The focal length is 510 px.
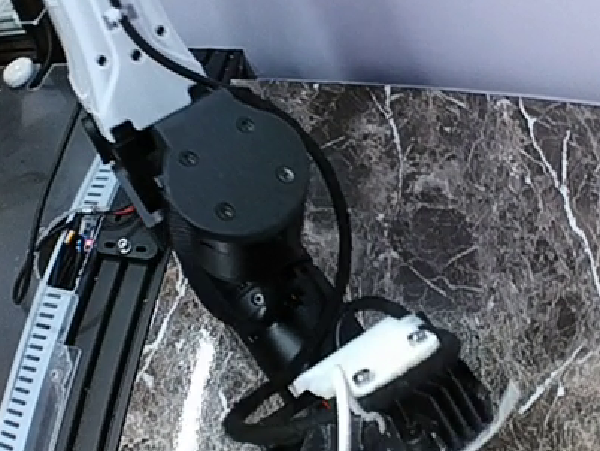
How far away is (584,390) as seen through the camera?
369 millimetres

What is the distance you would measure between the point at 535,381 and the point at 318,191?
10.62 inches

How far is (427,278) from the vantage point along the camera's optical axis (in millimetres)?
442

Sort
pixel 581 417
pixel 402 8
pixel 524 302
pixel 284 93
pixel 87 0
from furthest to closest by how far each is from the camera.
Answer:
1. pixel 284 93
2. pixel 402 8
3. pixel 524 302
4. pixel 581 417
5. pixel 87 0

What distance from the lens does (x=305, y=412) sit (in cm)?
21.2

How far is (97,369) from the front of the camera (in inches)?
16.48

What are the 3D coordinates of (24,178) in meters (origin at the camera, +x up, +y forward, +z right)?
(0.050, 0.546, -0.327)

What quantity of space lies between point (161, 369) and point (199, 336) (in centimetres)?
4.4

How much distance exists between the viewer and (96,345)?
43.1cm

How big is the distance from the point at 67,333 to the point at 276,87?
36.1 centimetres

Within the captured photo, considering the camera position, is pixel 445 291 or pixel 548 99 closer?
pixel 445 291

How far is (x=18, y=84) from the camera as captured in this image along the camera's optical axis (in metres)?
0.638

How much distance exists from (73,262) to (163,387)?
16.2 centimetres

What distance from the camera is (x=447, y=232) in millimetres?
466

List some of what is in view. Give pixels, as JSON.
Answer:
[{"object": "white cable", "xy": [347, 427]}]

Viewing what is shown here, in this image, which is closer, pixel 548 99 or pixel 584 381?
pixel 584 381

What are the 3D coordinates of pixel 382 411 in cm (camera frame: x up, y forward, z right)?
(-6.0, 15.6, 2.6)

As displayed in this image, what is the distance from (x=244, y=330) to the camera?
25.1 cm
